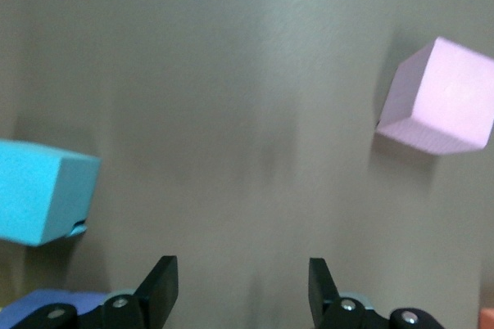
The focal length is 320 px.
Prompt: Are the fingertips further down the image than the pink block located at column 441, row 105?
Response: yes

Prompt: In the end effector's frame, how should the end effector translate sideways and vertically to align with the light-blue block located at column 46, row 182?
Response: left 129 millimetres; up 45 millimetres

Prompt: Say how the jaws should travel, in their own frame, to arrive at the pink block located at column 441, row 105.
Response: right 138 millimetres; up 97 millimetres; forward 69 millimetres

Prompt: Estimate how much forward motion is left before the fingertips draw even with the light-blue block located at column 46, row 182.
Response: 42 millimetres

